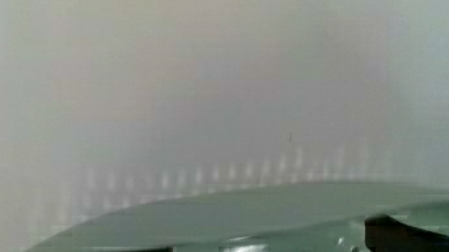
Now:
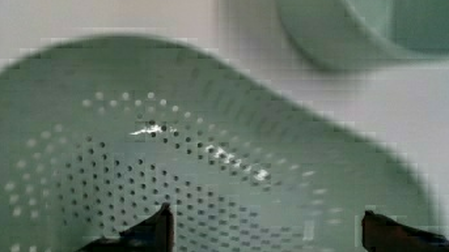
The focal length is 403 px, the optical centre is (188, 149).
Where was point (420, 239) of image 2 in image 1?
on the gripper
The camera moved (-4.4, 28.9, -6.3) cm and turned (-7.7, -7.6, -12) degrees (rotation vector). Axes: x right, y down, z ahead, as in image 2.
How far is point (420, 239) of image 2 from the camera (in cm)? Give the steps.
Match in image 1: it moves with the camera, so can't triangulate
Depth ≈ 13.6 cm
